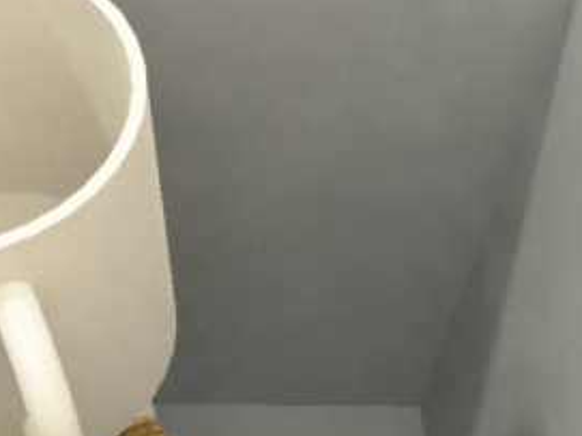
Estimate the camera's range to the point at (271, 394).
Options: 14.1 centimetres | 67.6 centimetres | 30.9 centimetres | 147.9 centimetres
67.6 centimetres
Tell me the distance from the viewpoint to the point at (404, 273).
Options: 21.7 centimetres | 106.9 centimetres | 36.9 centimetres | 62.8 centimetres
62.8 centimetres
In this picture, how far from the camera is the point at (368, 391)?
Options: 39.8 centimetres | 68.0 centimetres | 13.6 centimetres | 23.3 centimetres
68.0 centimetres
